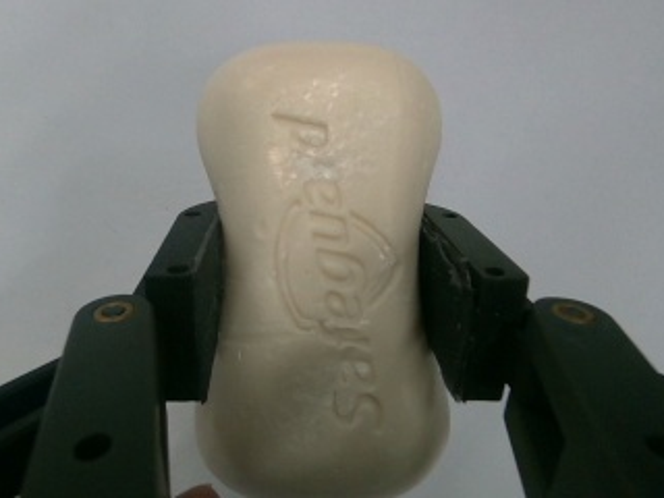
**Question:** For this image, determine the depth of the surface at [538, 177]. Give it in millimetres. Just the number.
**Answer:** 185

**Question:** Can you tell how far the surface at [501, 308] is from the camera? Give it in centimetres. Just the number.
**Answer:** 7.8

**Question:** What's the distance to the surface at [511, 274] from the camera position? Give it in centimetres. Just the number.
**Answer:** 7.8

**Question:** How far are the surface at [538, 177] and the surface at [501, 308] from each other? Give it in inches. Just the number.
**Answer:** 4.9

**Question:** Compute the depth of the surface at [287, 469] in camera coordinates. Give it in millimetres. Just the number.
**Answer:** 83

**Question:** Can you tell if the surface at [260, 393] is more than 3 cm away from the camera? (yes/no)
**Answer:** Yes.

